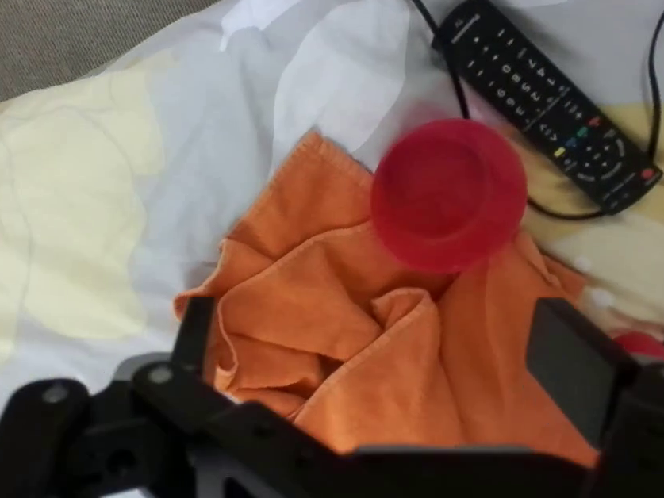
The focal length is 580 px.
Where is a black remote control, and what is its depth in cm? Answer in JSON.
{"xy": [547, 101], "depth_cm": 44.4}
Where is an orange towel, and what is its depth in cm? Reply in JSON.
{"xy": [336, 300], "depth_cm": 49.5}
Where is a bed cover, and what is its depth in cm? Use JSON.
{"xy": [67, 227], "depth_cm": 50.2}
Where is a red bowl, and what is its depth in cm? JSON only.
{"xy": [447, 196], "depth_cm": 48.6}
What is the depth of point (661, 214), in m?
0.487
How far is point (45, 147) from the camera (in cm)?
50.3
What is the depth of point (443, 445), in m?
0.478
